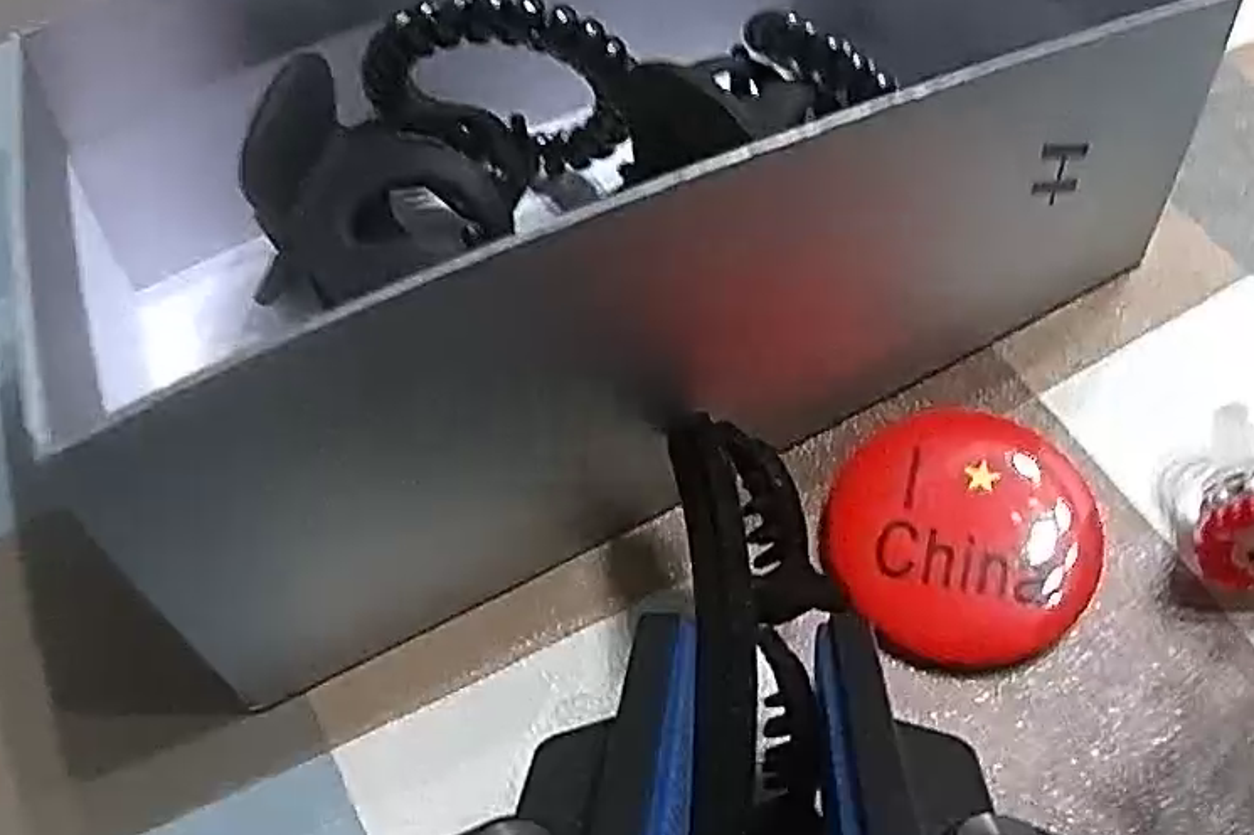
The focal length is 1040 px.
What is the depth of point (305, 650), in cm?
13.0
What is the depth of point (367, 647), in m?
0.138
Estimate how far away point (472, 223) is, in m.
0.161
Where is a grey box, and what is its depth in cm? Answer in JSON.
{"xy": [305, 485], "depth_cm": 10.8}
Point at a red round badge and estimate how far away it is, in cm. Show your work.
Pixel: (960, 522)
Endpoints: (868, 441), (1060, 633)
Size in the image = √((1060 - 868)² + (633 - 441)²) = 272 px
Actual size ≈ 4.2 cm
Distance from the camera = focal length · actual size / size in the image = 1040 · 4.2 / 272 = 16.1 cm
